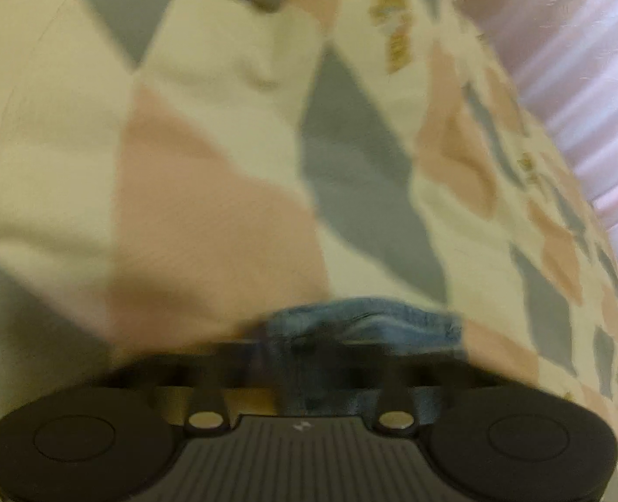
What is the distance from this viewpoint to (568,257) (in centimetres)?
38.8

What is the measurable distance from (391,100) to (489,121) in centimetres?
24.4

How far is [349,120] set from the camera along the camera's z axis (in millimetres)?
247

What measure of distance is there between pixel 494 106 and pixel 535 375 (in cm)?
41.4

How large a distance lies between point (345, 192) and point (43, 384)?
0.714ft

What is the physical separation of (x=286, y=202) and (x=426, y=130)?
0.609 feet

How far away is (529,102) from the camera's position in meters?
1.065

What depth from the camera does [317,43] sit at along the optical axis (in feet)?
0.701

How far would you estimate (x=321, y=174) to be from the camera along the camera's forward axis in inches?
8.76

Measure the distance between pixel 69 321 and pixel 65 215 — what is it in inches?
1.79

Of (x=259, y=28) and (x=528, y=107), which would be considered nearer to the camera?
(x=259, y=28)

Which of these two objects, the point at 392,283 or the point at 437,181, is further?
the point at 437,181

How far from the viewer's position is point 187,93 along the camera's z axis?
16.0 centimetres

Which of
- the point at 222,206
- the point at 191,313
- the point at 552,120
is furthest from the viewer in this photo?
the point at 552,120

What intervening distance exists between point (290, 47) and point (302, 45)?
1.0 cm

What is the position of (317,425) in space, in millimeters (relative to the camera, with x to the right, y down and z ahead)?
(2, 36, 59)

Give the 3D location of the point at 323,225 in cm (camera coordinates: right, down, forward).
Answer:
(0.9, -1.6, 20.7)

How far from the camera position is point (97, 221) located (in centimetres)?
12.1

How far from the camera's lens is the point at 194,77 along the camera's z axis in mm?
163

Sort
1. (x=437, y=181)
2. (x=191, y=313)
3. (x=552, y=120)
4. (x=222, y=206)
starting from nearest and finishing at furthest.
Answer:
(x=191, y=313), (x=222, y=206), (x=437, y=181), (x=552, y=120)

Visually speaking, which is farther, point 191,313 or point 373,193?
point 373,193

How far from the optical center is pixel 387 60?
244 mm

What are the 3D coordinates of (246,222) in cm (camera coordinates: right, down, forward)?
(-3.4, -1.5, 17.3)
